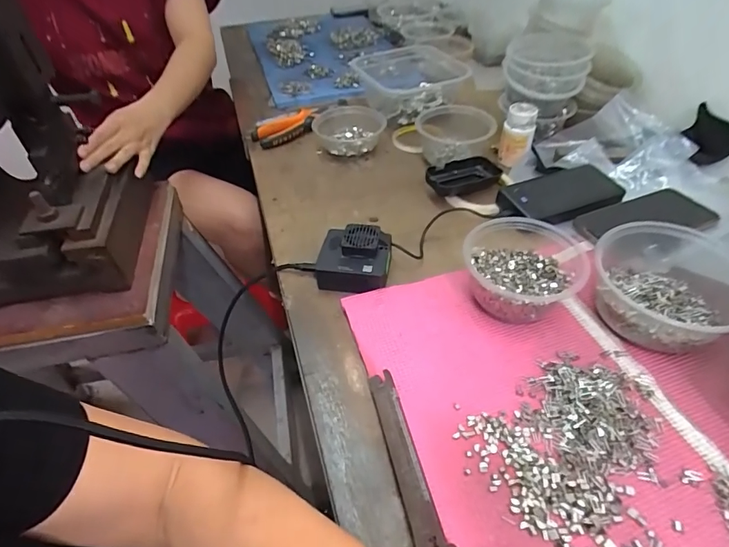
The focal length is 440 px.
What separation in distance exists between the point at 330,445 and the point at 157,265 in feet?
1.300

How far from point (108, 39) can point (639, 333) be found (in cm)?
92.8

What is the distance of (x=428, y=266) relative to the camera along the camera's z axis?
516 mm

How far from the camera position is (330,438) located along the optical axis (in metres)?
0.377

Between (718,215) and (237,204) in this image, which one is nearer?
(718,215)

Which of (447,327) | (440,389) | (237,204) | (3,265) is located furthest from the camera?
(237,204)

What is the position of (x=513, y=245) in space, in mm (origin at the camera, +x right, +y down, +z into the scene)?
(164, -31, 478)

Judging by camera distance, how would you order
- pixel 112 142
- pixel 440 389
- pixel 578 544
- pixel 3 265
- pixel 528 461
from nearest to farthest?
pixel 578 544 → pixel 528 461 → pixel 440 389 → pixel 3 265 → pixel 112 142

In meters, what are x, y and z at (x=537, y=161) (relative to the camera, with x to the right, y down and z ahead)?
(0.255, -0.164, 0.644)

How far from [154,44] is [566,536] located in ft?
3.011

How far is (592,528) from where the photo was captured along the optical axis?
1.012ft

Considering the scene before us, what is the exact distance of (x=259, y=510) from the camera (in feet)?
0.899

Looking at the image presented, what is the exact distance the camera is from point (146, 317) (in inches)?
20.95

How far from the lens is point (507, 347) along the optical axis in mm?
424

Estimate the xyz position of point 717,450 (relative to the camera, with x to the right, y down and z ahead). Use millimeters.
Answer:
(280, 140, 346)

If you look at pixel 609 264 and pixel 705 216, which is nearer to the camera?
pixel 609 264

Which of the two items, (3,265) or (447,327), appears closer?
(447,327)

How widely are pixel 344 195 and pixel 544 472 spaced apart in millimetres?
415

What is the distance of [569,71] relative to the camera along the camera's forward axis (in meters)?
0.604

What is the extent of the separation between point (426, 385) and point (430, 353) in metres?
0.032

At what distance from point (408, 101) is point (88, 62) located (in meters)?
0.578

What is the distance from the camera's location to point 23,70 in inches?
17.42

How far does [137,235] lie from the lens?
62.1 centimetres
